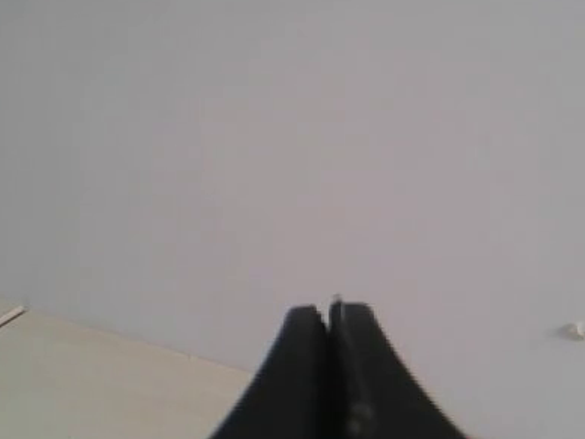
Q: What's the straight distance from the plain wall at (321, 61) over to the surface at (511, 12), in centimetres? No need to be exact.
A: 16 cm
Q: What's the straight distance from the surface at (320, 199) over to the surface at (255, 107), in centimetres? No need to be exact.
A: 10 cm
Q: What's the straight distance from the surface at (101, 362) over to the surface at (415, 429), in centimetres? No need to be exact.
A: 69 cm
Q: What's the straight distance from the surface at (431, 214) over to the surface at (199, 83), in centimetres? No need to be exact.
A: 24 cm
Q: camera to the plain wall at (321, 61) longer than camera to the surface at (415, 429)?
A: yes
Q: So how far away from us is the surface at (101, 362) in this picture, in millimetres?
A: 731 mm
